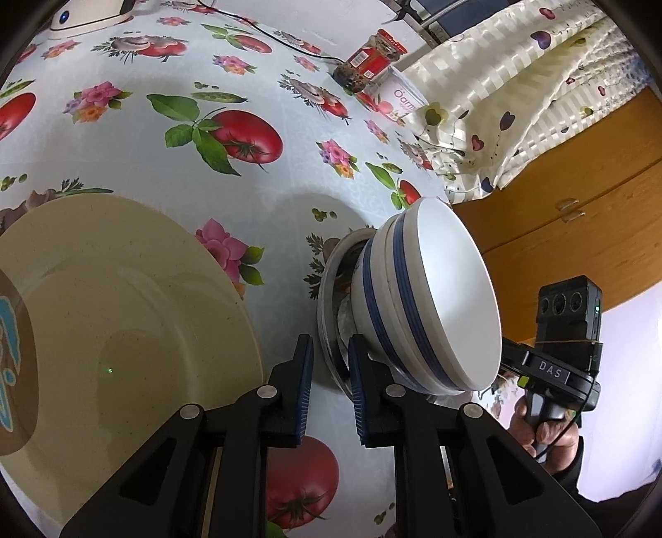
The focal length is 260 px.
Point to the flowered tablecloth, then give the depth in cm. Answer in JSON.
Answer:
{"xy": [257, 83], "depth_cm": 21.2}

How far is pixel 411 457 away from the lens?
0.160 ft

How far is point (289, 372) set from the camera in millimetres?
90

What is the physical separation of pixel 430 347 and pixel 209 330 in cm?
8.9

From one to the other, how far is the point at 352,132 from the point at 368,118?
0.110 metres

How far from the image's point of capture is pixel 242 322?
0.330 feet

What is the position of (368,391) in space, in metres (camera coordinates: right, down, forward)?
(0.013, 0.038, 0.079)

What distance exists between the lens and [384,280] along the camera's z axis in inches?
4.09

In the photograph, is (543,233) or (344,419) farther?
(543,233)

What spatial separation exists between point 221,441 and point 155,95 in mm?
237

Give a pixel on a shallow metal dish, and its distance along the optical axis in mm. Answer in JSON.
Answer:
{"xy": [331, 314], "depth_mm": 129}

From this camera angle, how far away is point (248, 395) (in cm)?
7.4

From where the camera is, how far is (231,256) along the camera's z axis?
0.141 metres

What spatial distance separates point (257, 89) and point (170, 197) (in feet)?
0.581

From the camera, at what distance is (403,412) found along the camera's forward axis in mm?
66

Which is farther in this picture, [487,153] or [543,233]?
[543,233]

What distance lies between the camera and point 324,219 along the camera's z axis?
201 mm

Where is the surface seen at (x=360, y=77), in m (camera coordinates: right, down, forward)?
(0.056, -0.352, 0.342)
